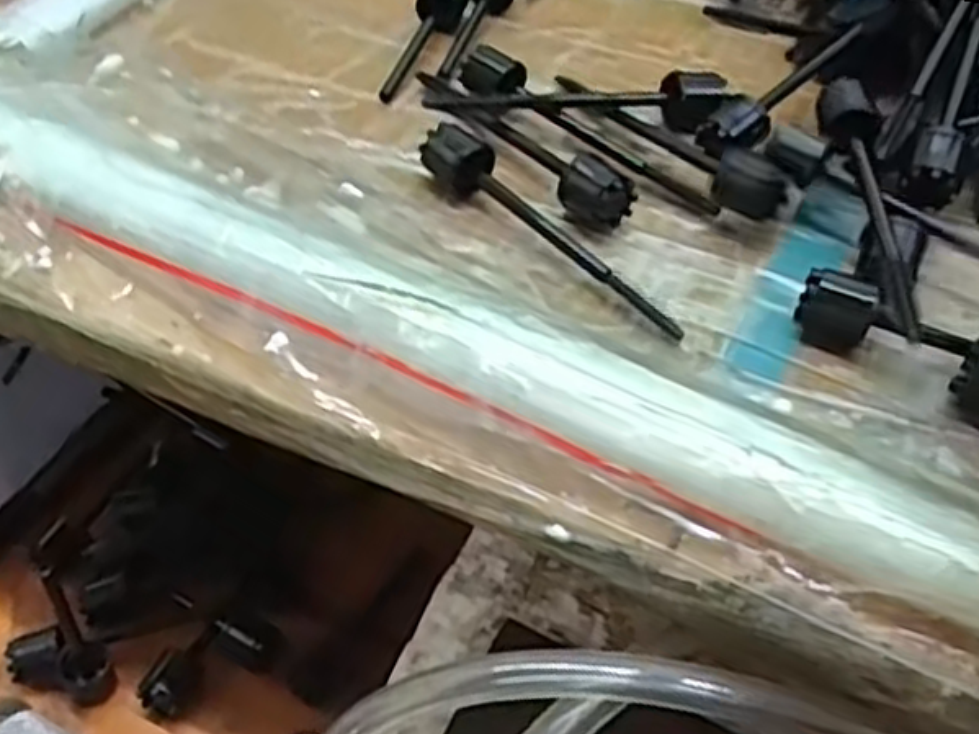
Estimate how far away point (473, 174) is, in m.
0.259
